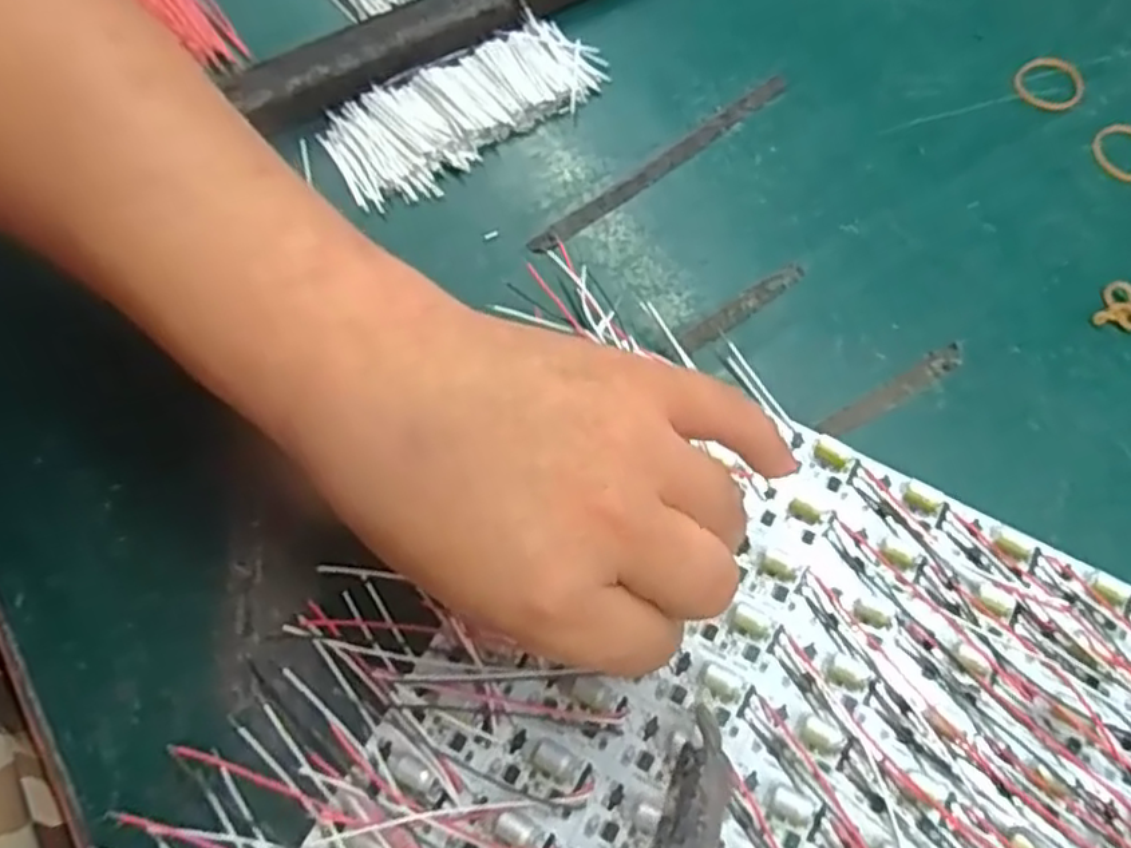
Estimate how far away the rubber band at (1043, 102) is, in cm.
38.6
